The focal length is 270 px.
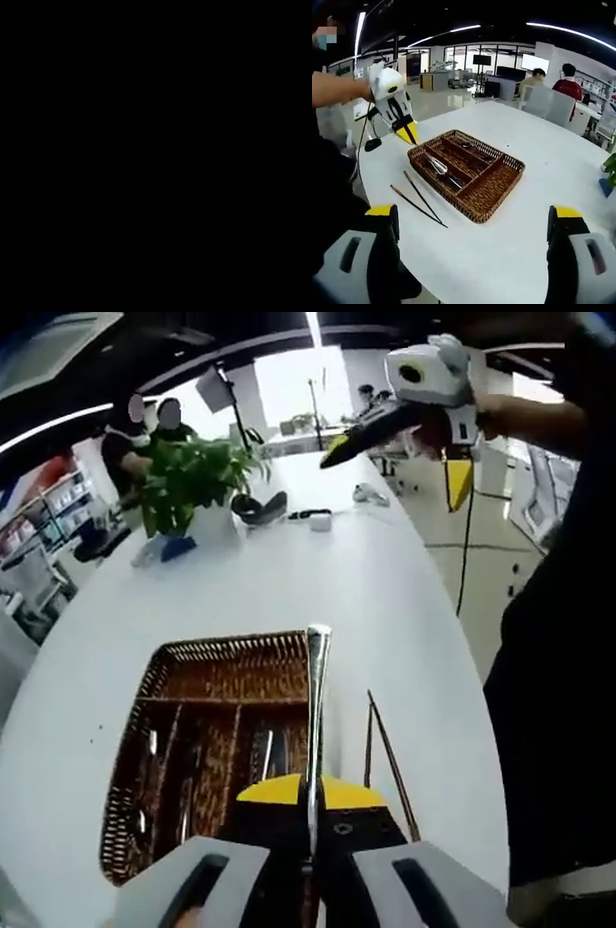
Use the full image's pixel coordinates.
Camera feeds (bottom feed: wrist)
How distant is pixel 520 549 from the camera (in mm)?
1681

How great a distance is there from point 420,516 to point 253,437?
87.88 inches

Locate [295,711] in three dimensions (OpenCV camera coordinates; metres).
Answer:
(-0.014, 0.102, 0.289)

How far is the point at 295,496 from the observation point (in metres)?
0.88

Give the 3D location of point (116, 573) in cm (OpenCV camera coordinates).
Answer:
(-67.3, -18.0, 76.6)

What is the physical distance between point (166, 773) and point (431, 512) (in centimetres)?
267.4

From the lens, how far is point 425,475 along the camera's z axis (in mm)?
3128

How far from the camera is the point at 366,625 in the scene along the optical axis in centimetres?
40.3

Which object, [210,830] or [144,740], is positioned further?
[144,740]

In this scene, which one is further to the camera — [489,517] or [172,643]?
[489,517]

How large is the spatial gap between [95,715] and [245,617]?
344 mm

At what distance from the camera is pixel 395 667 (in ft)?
1.12

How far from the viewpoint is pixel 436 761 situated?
24.4cm

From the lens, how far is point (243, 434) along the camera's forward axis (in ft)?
5.48

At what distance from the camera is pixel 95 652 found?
0.48 m

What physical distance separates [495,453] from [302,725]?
11.648 ft

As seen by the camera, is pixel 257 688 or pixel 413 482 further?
pixel 413 482
